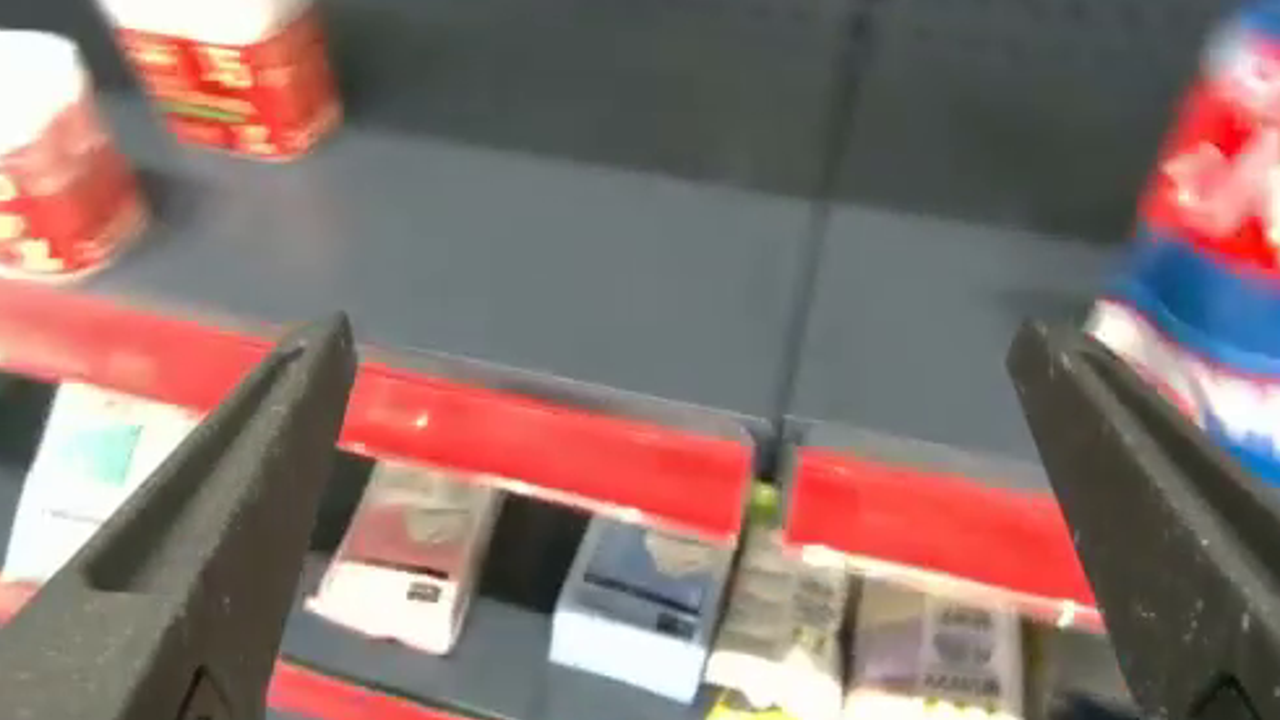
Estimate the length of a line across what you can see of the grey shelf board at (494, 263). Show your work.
Actual span ≈ 29.2 cm
Edges: (151, 205), (788, 313)
Apparent span = √((788 - 151)² + (313 - 205)²) = 646 px
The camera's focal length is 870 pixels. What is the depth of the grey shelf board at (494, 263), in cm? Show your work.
Depth = focal length × actual span / apparent span = 870 × 29.2 / 646 = 39.3 cm
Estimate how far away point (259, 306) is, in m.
0.352
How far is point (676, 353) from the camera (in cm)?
32.7
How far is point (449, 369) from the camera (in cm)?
32.9
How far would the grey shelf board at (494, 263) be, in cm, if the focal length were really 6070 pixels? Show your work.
Depth = focal length × actual span / apparent span = 6070 × 29.2 / 646 = 274.4 cm
